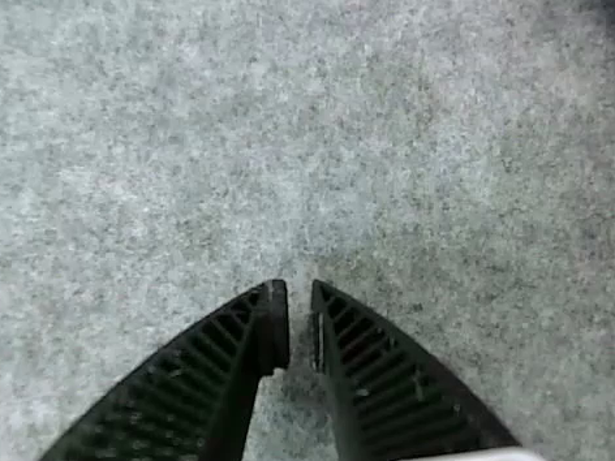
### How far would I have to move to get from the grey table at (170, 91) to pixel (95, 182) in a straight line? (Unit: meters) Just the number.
0.036

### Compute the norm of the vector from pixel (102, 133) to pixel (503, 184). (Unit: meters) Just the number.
0.121

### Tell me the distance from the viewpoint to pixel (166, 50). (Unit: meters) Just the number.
0.181

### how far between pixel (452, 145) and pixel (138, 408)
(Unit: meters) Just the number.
0.119

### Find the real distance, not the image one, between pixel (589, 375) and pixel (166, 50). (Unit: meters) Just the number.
0.157

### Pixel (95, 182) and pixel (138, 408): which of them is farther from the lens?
pixel (95, 182)

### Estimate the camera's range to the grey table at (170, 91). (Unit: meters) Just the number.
0.180

